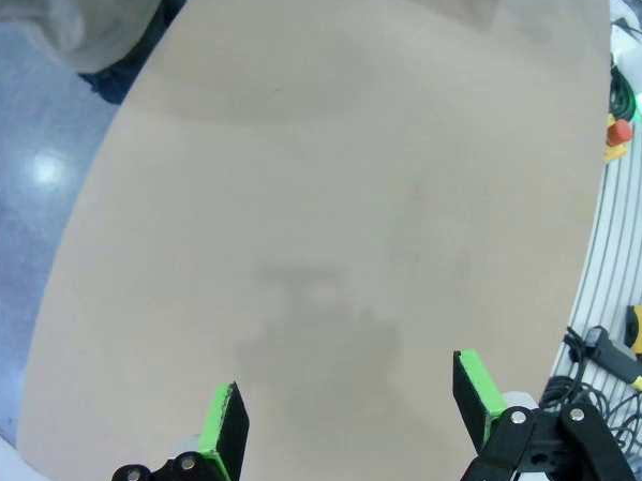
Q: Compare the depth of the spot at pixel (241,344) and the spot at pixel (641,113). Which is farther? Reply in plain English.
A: Depth comparison of the spot at pixel (241,344) and the spot at pixel (641,113): the farther is the spot at pixel (641,113).
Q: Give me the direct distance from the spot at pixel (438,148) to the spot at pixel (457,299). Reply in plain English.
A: Between the spot at pixel (438,148) and the spot at pixel (457,299), the distance is 0.168 m.
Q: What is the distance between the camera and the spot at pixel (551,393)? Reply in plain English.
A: The photo places the spot at pixel (551,393) at a depth of 0.495 m.
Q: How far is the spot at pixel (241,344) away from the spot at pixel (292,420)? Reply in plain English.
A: The spot at pixel (241,344) and the spot at pixel (292,420) are 0.097 m apart.
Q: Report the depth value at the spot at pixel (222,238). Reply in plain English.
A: The range from the camera to the spot at pixel (222,238) is 0.402 m.
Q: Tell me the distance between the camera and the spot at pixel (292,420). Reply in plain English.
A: The photo places the spot at pixel (292,420) at a depth of 0.379 m.
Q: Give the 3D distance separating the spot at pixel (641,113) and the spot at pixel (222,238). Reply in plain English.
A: The distance of the spot at pixel (641,113) from the spot at pixel (222,238) is about 0.767 m.
